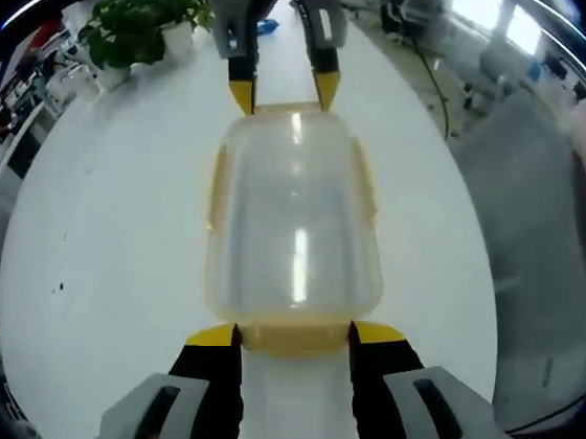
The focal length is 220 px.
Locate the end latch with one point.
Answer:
(295, 338)

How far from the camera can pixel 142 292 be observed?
18.6 cm

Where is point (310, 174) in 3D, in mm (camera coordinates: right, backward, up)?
(16, -199, 41)

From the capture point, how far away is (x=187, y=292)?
0.617ft

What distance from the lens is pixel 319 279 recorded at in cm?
16.0

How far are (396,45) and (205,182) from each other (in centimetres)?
334.7

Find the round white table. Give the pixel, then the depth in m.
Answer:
(108, 243), 0.209 m

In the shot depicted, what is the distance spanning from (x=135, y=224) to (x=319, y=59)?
26.2 centimetres

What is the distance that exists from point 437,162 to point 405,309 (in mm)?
201

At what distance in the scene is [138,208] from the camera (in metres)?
0.228

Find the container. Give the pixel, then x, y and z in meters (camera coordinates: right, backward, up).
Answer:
(295, 221), at (0.002, -0.179, -0.001)

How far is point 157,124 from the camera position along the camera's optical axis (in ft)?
0.972

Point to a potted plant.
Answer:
(139,27)

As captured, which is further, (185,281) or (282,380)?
(185,281)

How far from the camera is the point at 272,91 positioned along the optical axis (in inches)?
12.38

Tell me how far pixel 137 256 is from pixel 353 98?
369mm

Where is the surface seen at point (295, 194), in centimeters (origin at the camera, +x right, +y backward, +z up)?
(0.2, -19.0, 2.1)

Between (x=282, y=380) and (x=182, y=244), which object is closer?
(x=282, y=380)

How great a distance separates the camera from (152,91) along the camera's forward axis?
0.355 m

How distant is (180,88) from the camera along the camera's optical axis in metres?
0.344

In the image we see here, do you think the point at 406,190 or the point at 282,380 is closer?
the point at 282,380
